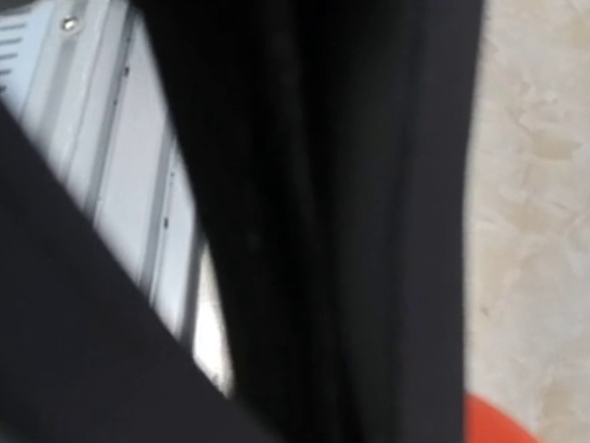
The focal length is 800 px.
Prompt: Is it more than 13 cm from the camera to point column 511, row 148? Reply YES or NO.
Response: YES

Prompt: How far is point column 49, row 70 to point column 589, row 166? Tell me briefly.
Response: Around 25.2 cm.

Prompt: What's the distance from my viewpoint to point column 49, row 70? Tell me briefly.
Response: Looks like 37.7 cm.

